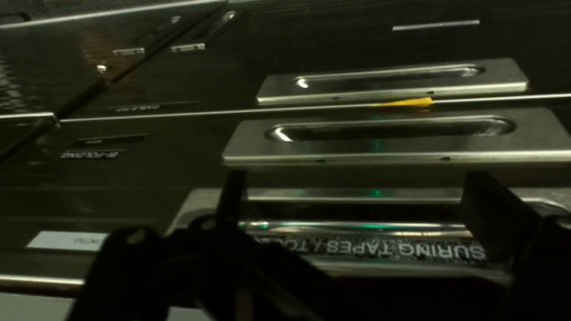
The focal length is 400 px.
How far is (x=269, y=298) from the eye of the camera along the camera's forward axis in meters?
0.085

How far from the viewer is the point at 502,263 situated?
132 mm

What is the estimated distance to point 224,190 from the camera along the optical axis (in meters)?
0.139

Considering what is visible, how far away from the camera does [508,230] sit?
13.0 centimetres

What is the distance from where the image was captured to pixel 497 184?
0.144 m

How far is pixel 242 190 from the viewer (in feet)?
0.458

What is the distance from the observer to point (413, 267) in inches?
6.04
